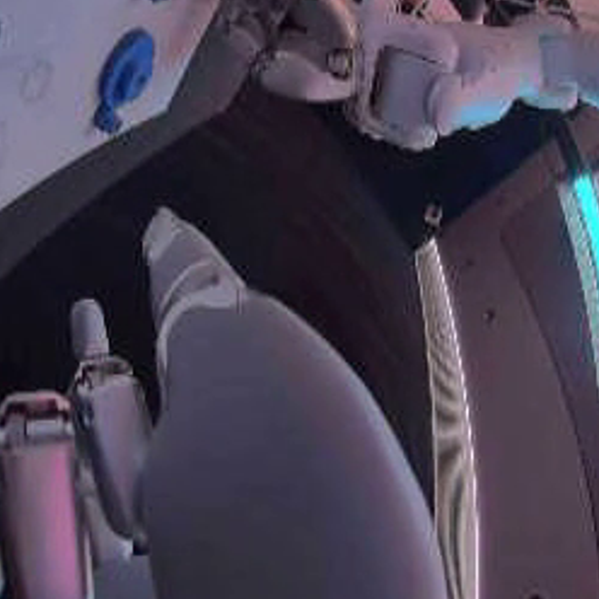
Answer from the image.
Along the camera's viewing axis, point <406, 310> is 2.0 metres out.
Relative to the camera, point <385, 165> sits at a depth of 2.5 metres.
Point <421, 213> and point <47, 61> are 2.8 metres apart.
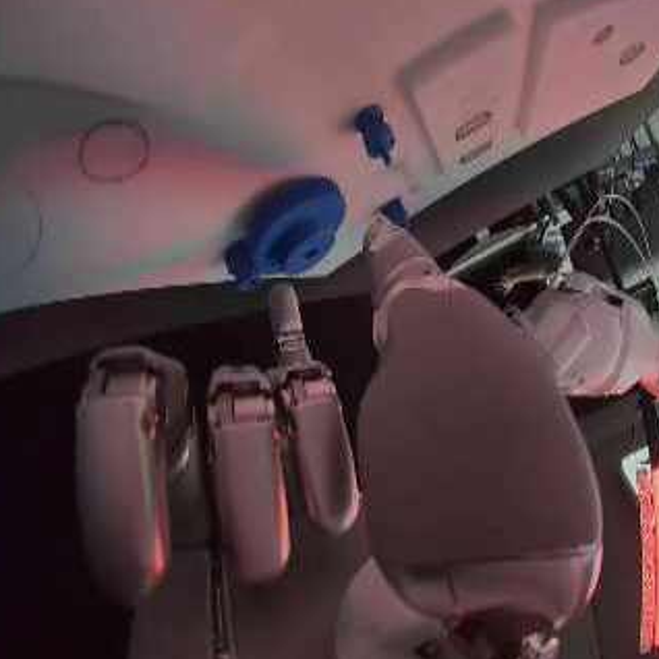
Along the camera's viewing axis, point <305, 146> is 0.1 metres out.
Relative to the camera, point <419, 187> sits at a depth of 0.2 metres.
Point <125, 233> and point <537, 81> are 0.2 metres apart.
